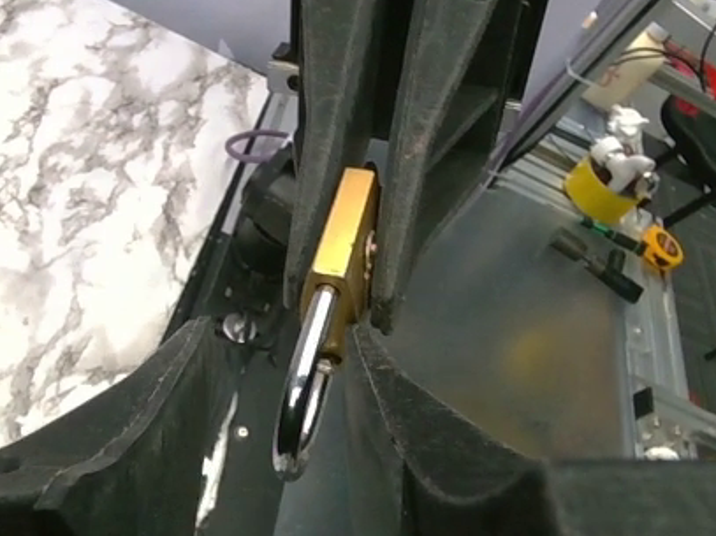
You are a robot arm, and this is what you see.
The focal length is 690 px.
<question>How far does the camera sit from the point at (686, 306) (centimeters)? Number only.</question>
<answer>236.4</answer>
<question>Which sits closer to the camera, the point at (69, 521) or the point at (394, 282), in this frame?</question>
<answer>point at (69, 521)</answer>
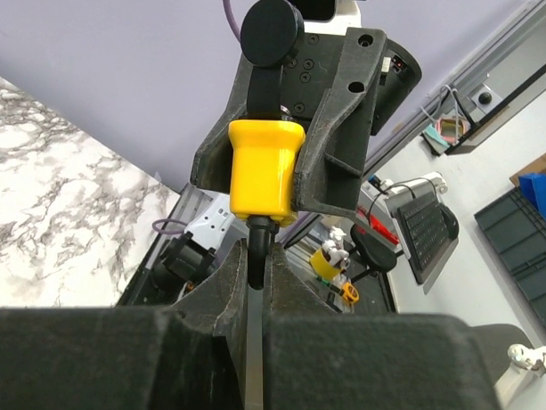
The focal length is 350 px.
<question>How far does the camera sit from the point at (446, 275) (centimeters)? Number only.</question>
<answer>253.5</answer>
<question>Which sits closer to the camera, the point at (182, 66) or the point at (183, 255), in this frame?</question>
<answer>point at (183, 255)</answer>
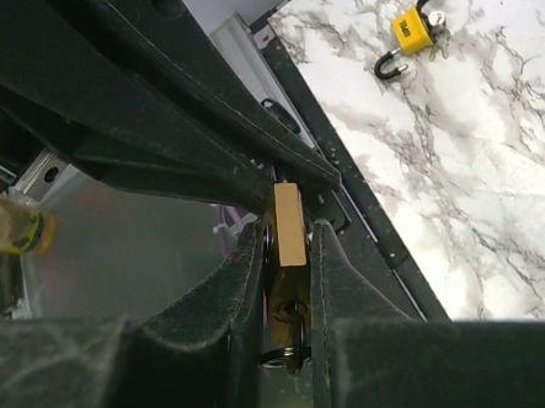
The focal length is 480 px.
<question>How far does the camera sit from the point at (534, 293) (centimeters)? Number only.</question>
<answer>42.0</answer>
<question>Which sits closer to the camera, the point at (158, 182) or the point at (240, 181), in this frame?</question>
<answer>point at (240, 181)</answer>
